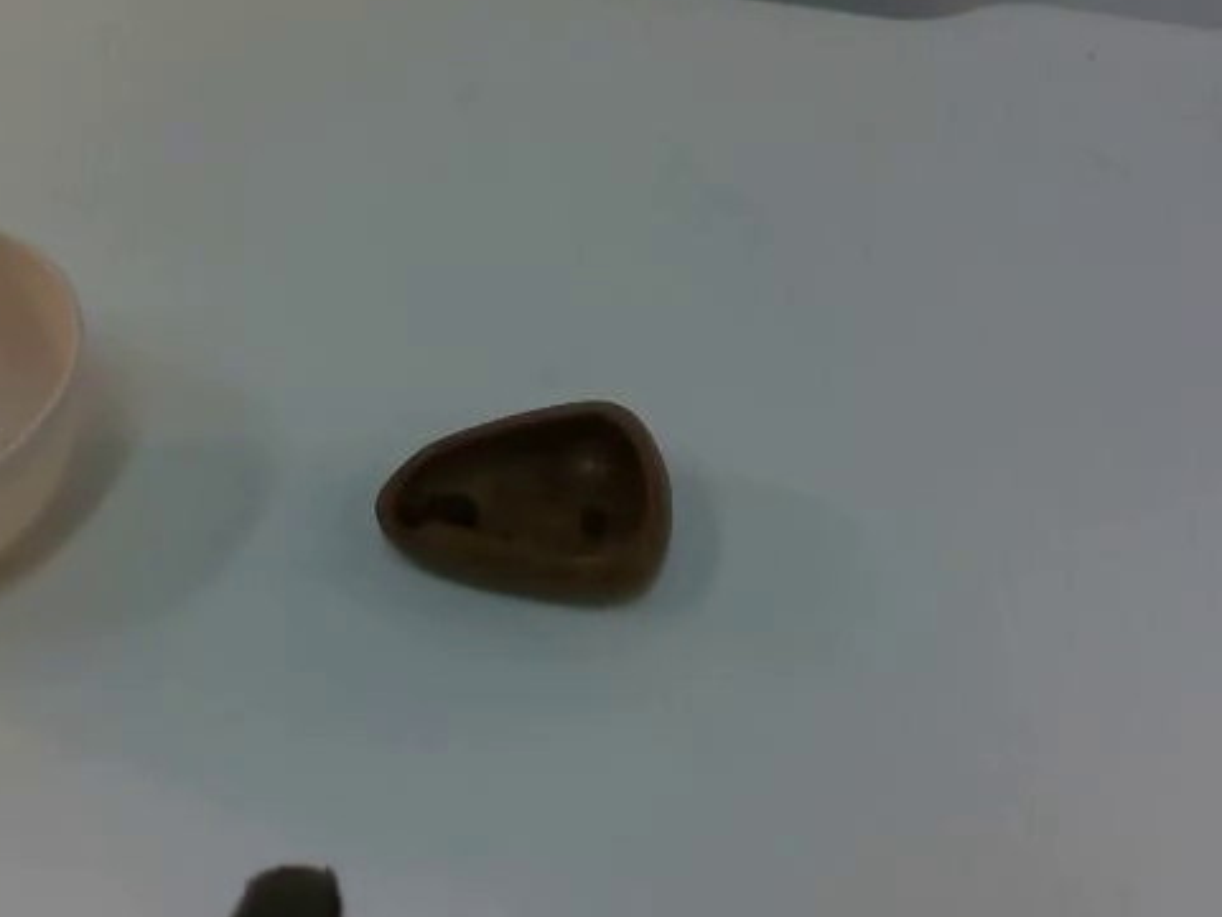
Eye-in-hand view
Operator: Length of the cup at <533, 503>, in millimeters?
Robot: 95 millimeters
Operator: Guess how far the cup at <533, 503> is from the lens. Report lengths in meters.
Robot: 0.516 meters
